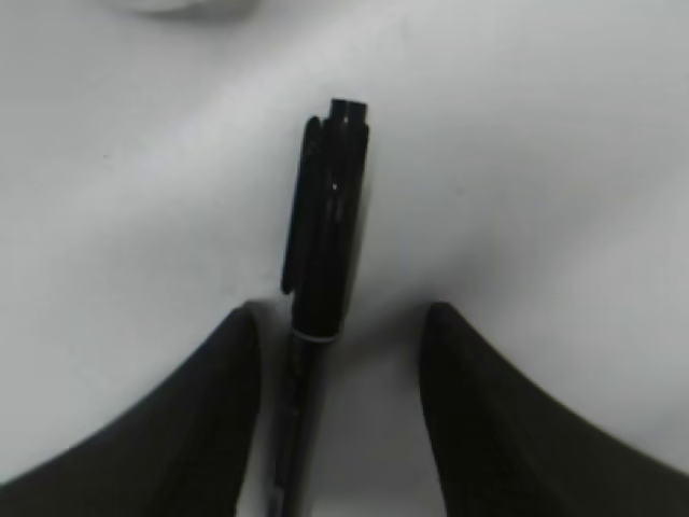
Prompt: Calculate the end-effector-frame translation, excluding approach, that aligns the gripper with the pen at (328, 214). Answer in centimetres. Digits only. Use signs: + is right and up.
Response: [-0.2, 3.6]

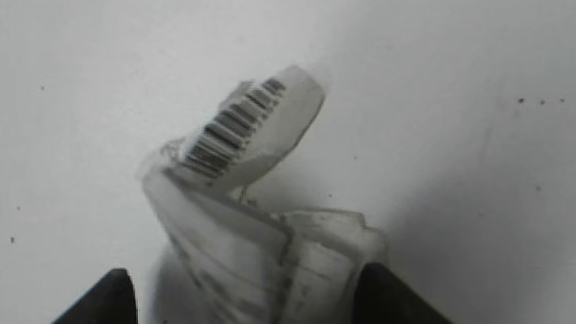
Prompt: Calculate the end-effector-frame translation, excluding approach, that aligns the gripper with the waste paper at (264, 273). Answer in centimetres. Digits only. Use signs: + is right and up.
Response: [0.3, 2.1]

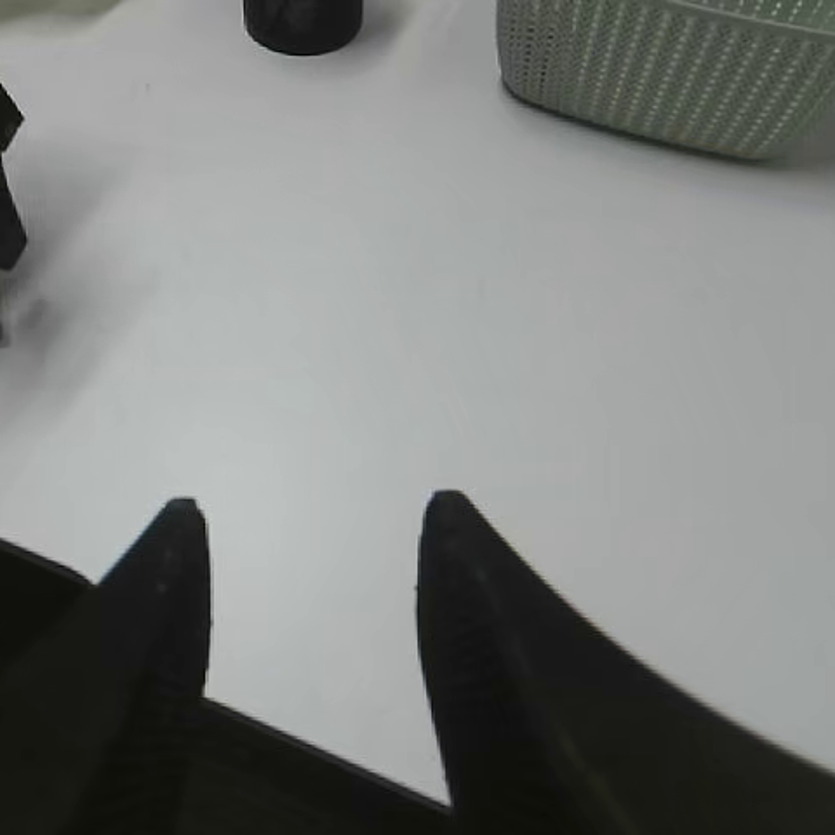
Prompt: Calculate the end-effector-frame translation, excluding approach, that aligns the gripper with the basket at (672, 61). Answer in centimetres. Digits only. Use signs: + is right and up.
Response: [18.0, 4.3]

